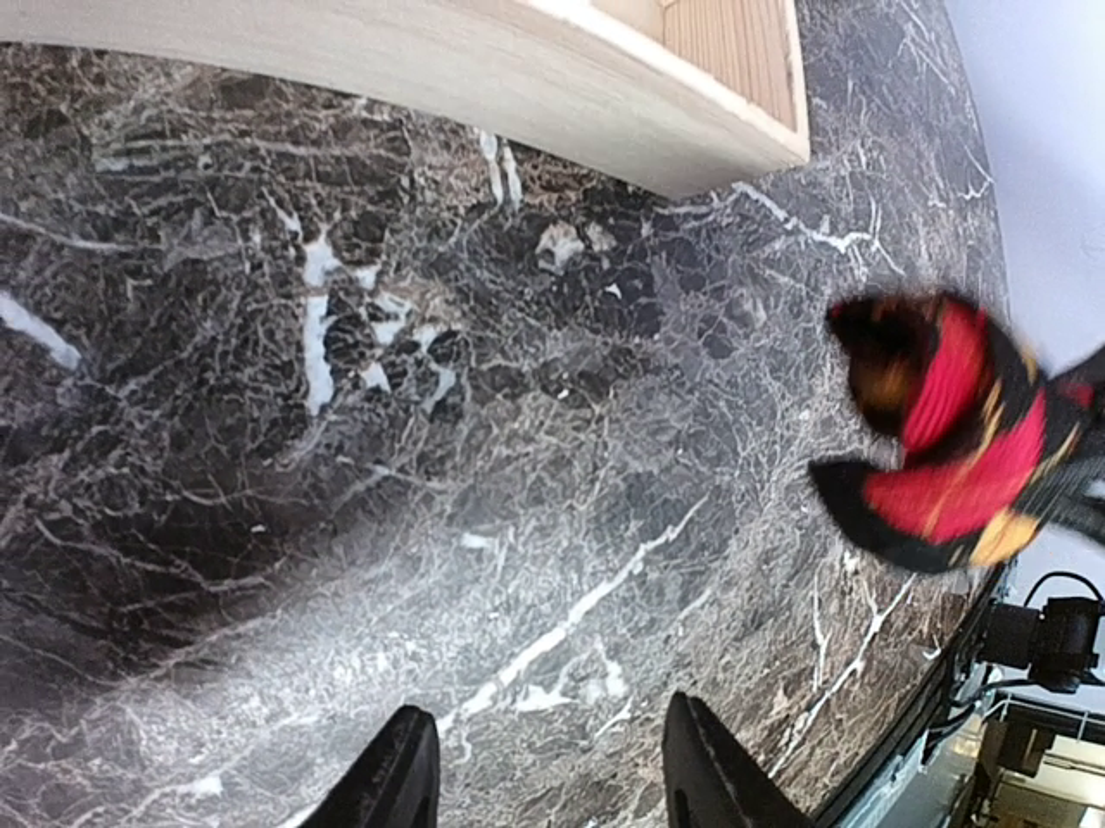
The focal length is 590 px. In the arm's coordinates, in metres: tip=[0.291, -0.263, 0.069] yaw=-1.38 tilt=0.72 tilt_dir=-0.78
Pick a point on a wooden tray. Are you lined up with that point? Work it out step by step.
Wooden tray: at (677, 95)
Going straight down, the gripper lands at: (415, 629)
Error right in the image ≈ 0.041 m
Error up in the image ≈ 0.123 m
Image right, in the arm's axes = (cos(yaw), sin(yaw)) = (cos(-1.38), sin(-1.38)) = (0.190, -0.982)
Image up, in the arm's axes = (-sin(yaw), cos(yaw)) = (0.982, 0.190)
Move = error right × image right + error up × image up = 0.041 × (0.190, -0.982) + 0.123 × (0.982, 0.190) = (0.129, -0.017) m
Goal = tip + move = (0.291, -0.263) + (0.129, -0.017) = (0.420, -0.280) m
Distance to move = √(0.129² + (-0.017)²) = 0.130 m
Lined up (within 0.02 m)? 0.130 ≥ 0.02, so no
